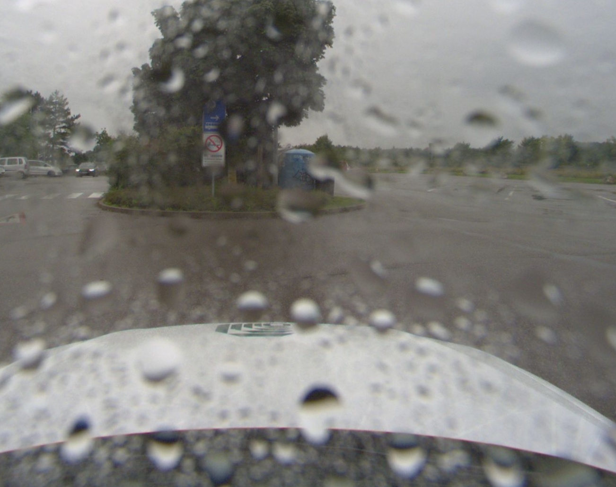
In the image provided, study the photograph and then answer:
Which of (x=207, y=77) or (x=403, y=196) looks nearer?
(x=207, y=77)

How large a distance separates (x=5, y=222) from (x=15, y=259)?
153 inches

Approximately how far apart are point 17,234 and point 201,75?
217 inches

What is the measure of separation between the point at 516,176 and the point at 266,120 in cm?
4317

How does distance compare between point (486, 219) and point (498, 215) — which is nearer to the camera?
point (486, 219)

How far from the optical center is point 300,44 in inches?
433

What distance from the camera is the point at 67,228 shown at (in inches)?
350

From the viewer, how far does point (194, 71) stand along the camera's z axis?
429 inches

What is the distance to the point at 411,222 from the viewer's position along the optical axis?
10654 millimetres

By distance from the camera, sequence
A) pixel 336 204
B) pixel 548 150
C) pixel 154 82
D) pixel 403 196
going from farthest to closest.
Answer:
pixel 548 150 > pixel 154 82 > pixel 403 196 > pixel 336 204

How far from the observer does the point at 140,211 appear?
36.2 feet

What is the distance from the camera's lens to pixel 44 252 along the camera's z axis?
6678 millimetres

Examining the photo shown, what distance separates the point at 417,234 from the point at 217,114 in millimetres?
5870

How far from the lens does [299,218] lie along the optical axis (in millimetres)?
11115

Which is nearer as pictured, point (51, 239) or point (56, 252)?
point (56, 252)

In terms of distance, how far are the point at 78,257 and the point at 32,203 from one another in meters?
8.55

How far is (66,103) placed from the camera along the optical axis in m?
63.0

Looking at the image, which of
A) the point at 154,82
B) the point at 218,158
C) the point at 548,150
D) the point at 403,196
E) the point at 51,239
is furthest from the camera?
the point at 548,150

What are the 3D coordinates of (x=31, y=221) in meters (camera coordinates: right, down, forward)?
(-6.25, -0.42, 9.75)

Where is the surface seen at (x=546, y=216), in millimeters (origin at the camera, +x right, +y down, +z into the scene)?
(6002, -764, 12797)

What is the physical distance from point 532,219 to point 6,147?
50479mm

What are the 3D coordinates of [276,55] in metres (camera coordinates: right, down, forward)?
(-0.78, -4.53, 10.73)

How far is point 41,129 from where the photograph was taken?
60461 mm
